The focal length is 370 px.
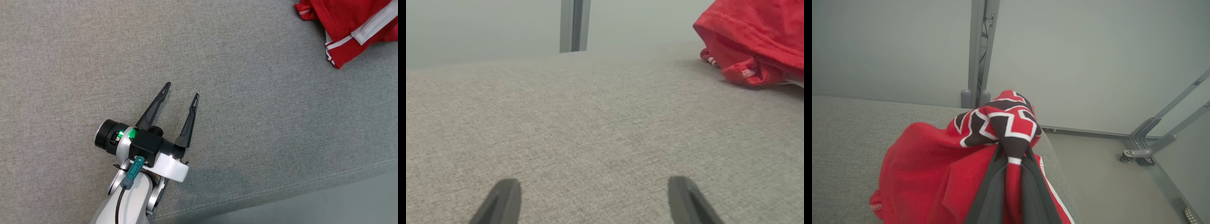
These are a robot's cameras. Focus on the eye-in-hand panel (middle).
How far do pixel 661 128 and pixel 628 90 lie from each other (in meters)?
0.062

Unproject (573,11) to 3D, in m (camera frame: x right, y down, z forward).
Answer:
(-0.060, -0.190, 0.742)

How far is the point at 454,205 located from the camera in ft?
0.508

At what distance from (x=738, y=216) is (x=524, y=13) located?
1.934 ft

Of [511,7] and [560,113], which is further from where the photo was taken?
[511,7]

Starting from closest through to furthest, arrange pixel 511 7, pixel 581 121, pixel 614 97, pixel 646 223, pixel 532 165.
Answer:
pixel 646 223
pixel 532 165
pixel 581 121
pixel 614 97
pixel 511 7

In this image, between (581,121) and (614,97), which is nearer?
(581,121)

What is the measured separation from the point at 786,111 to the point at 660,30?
2.072ft

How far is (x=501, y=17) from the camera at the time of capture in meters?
0.654

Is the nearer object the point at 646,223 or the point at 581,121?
the point at 646,223

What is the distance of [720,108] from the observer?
0.282 m

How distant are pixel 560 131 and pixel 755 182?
11.3 cm

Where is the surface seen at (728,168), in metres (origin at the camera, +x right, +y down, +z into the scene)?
(0.069, 0.032, 0.206)

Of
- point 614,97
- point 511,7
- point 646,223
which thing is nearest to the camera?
point 646,223

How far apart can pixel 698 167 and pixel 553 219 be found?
0.089 metres

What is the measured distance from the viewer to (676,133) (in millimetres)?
235

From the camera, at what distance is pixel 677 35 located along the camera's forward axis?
928 mm

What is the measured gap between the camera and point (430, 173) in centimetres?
17.3

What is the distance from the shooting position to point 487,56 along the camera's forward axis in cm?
66.2

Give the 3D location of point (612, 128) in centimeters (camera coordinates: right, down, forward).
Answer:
(0.5, 1.1, 23.1)

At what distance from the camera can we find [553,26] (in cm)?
72.5

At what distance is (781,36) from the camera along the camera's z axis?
1.088 feet

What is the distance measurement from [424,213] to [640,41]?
77.1 cm
